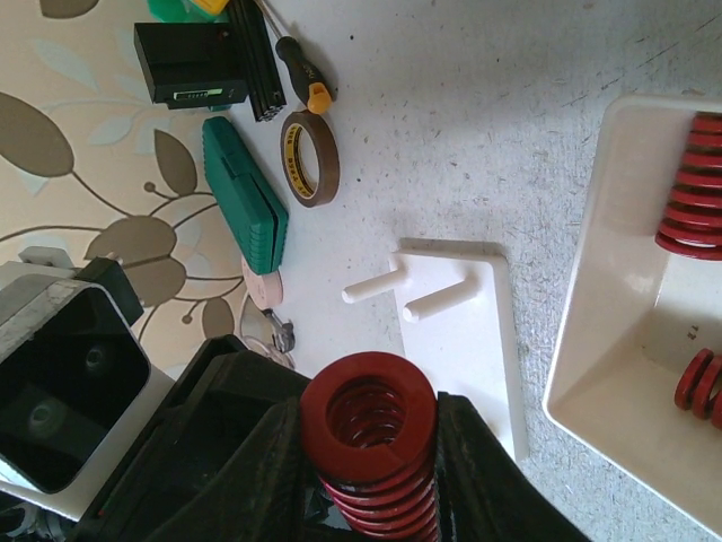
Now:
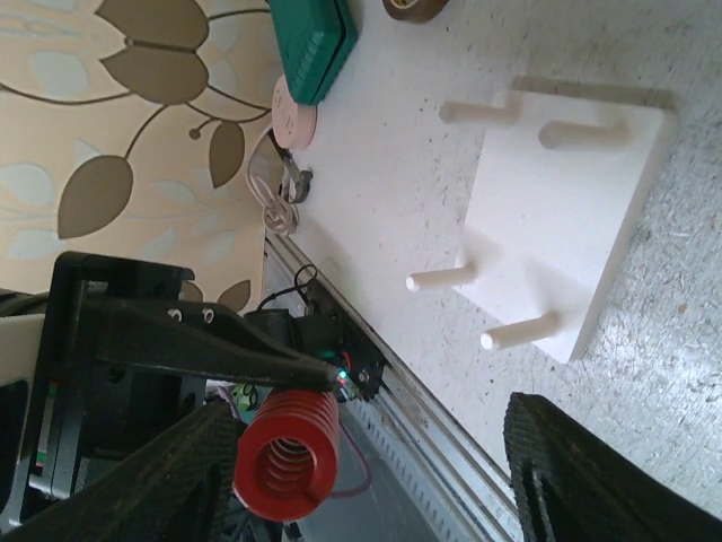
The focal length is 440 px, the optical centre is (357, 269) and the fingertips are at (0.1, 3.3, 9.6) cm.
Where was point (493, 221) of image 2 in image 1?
[424, 355]
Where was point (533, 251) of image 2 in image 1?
[457, 376]
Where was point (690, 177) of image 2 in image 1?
[532, 303]
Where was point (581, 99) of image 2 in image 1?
[442, 257]
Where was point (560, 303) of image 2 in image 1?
[490, 414]
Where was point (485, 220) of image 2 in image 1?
[418, 355]
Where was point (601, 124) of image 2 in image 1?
[459, 275]
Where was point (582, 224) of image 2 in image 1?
[479, 350]
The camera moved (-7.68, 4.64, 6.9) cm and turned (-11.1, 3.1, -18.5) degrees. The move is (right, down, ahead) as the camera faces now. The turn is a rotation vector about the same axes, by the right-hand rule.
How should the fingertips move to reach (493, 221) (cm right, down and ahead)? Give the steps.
Same point in image 1: (424, 355)
Lens distortion: small
With the camera's turn undone = (424, 355) rotated by (11.1, -3.1, 18.5) degrees = (383, 282)
Disparity in x = 383 - 493 = -110 px
Pixels from centre = 383 - 357 = 26 px
Depth = (focal length * move right - pixels from centre * move ahead) / disparity = (440 * (-7.68) - 26 * 6.9) / (-110) = (-3379.2 - 179.4) / (-110) = -3558.6 / (-110) = 32.4 cm
Right of the camera = (x - centre x) * depth / focal length = (493 - 357) * 32.4 / 440 = 10.0 cm
Down from the camera = (y - centre y) * depth / focal length = (221 - 269) * 32.4 / 440 = -3.5 cm
From the fingertips = (right, down, depth) - fingertips = (10.0, -3.5, 32.4) - (0.1, 3.3, 9.6) = (9.9, -6.8, 22.8) cm
Between the fingers? no
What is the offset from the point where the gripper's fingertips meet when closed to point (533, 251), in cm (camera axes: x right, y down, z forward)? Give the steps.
Same point in image 1: (457, 376)
Lens distortion: small
With the camera's turn undone = (457, 376) rotated by (11.1, -3.1, 18.5) degrees = (406, 311)
Disparity in x = 406 - 533 = -127 px
Pixels from centre = 406 - 357 = 49 px
Depth = (focal length * move right - pixels from centre * move ahead) / disparity = (440 * (-7.68) - 49 * 6.9) / (-127) = (-3379.2 - 338.1) / (-127) = -3717.3 / (-127) = 29.3 cm
Right of the camera = (x - centre x) * depth / focal length = (533 - 357) * 29.3 / 440 = 11.7 cm
Down from the camera = (y - centre y) * depth / focal length = (251 - 269) * 29.3 / 440 = -1.2 cm
From the fingertips = (right, down, depth) - fingertips = (11.7, -1.2, 29.3) - (0.1, 3.3, 9.6) = (11.6, -4.5, 19.7) cm
Between the fingers? no
